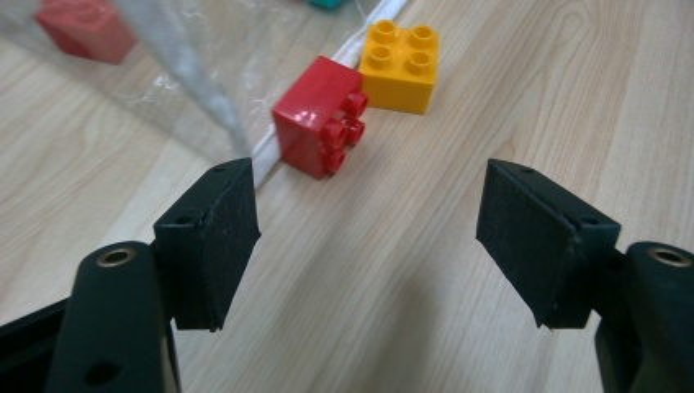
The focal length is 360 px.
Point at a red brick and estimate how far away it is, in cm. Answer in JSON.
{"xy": [316, 126], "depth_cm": 11.8}
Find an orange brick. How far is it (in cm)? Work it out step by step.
Pixel: (401, 54)
Edge pixels: (391, 108), (404, 29)
Apparent size = sqrt((404 - 391)^2 + (108 - 29)^2) = 80 px
True size ≈ 3.6 cm
Depth = focal length * true size / apparent size = 360 * 3.6 / 80 = 16.2 cm
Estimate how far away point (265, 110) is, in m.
0.160
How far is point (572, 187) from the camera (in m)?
0.145
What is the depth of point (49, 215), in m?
0.135
